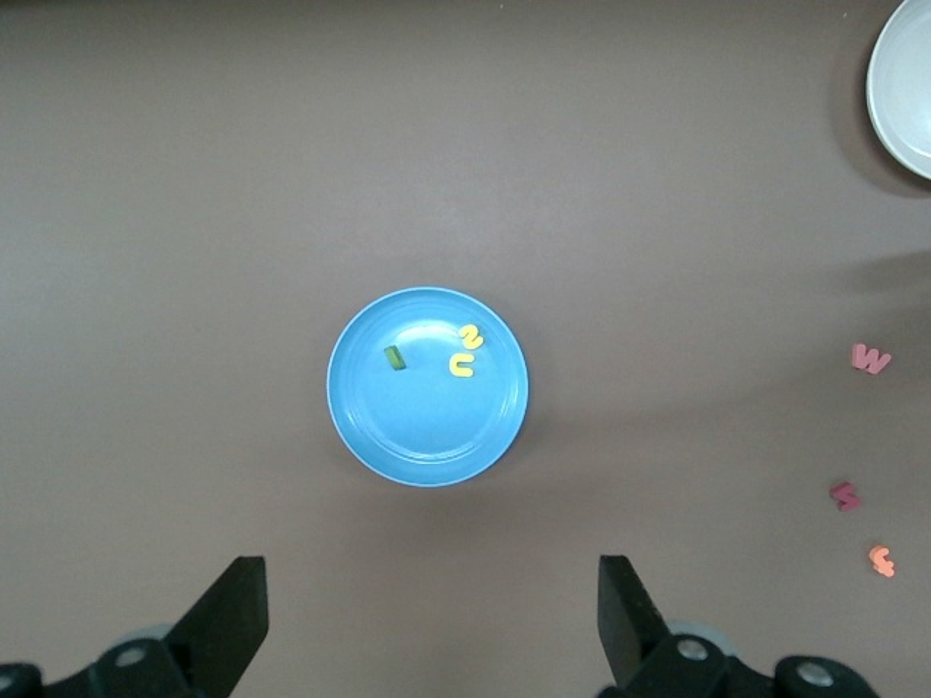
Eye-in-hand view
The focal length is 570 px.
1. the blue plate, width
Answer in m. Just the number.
0.197
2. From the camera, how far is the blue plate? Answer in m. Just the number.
0.565
